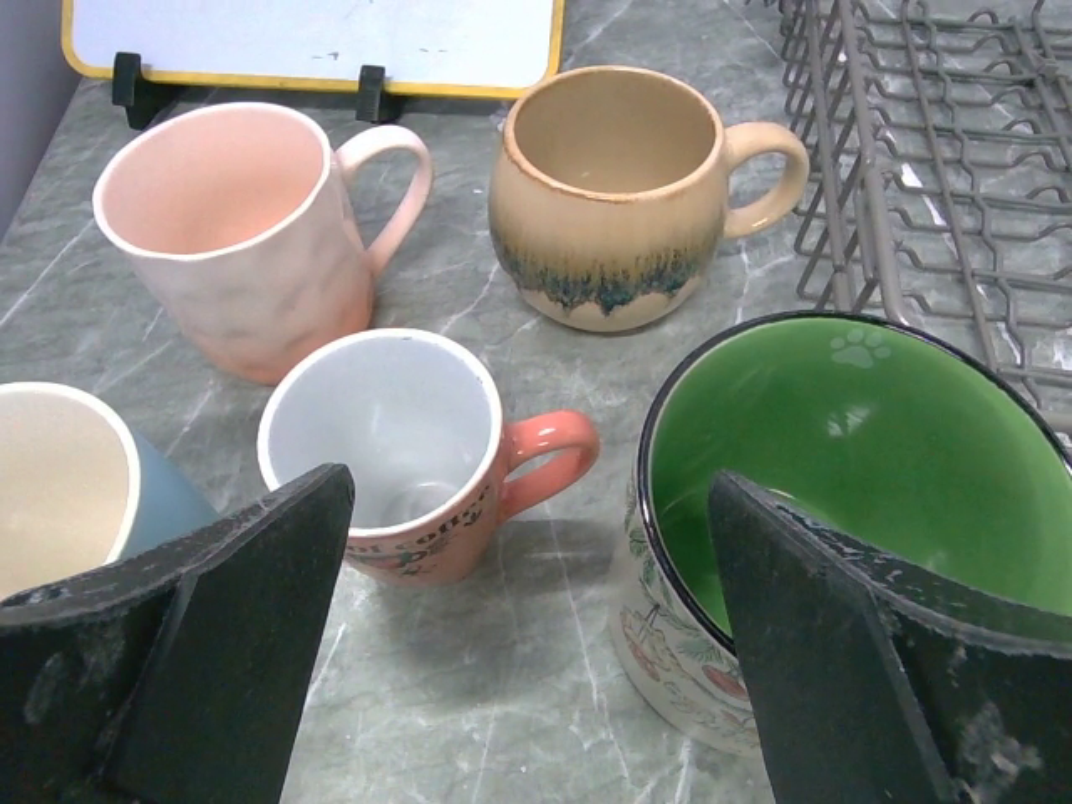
**Would the salmon mug at 225,205 make it through a 20 cm-wide passage? Reply YES or NO.**
YES

**Seen from the camera, which is farther off, the salmon mug at 225,205 or the tan cup at 608,200?**
The more distant is the salmon mug.

